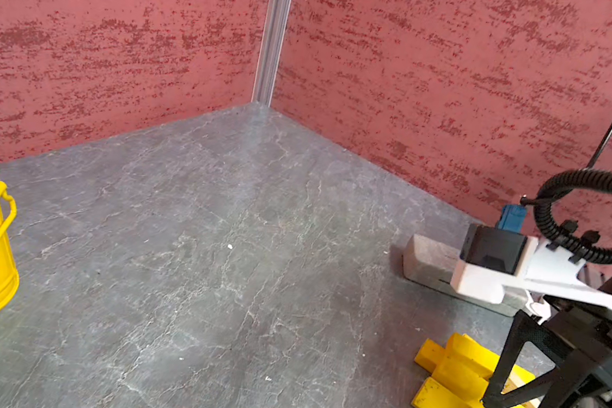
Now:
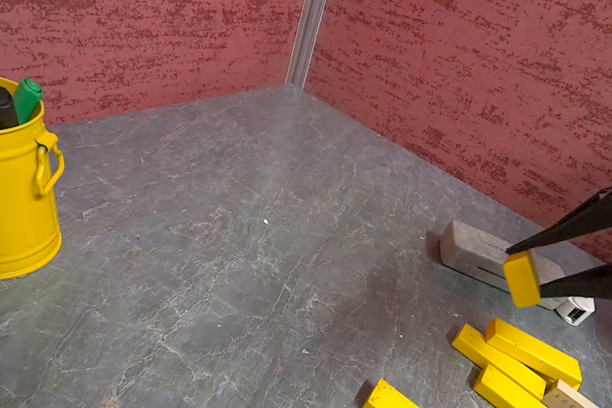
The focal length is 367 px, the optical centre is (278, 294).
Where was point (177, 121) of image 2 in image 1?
[141, 147]
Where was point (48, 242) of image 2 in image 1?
[3, 286]
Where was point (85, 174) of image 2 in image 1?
[45, 210]
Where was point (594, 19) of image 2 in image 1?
[538, 36]
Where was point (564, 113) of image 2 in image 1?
[517, 124]
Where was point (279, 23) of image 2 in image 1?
[241, 44]
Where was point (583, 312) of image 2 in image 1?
[539, 318]
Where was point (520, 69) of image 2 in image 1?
[474, 84]
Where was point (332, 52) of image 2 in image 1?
[295, 70]
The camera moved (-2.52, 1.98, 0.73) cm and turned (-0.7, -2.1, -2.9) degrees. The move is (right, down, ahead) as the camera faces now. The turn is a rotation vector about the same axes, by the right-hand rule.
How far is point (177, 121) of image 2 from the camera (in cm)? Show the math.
Same point in image 1: (141, 147)
Lens distortion: small, but non-square pixels can throw off triangulation
Depth by eye ≈ 56.8 cm
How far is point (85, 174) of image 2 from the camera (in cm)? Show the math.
Same point in image 1: (45, 210)
Lens distortion: small, but non-square pixels can throw off triangulation
Depth by eye ≈ 42.0 cm
